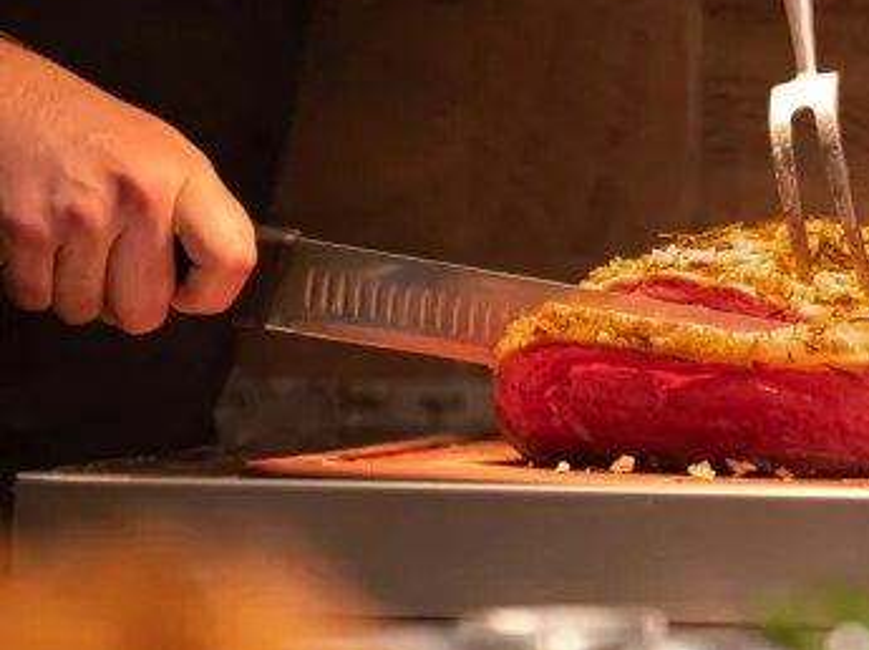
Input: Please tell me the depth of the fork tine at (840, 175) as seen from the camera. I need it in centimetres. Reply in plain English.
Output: Around 130 cm.
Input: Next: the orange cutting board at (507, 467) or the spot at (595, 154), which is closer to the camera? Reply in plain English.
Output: The orange cutting board at (507, 467) is the nearer one.
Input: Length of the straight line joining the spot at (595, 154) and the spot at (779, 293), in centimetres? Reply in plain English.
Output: 44 cm
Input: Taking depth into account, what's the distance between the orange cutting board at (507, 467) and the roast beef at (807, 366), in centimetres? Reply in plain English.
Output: Estimated: 12 cm.
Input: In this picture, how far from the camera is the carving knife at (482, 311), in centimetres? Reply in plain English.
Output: Close to 132 cm.
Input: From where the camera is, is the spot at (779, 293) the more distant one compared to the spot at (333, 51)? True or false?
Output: False.
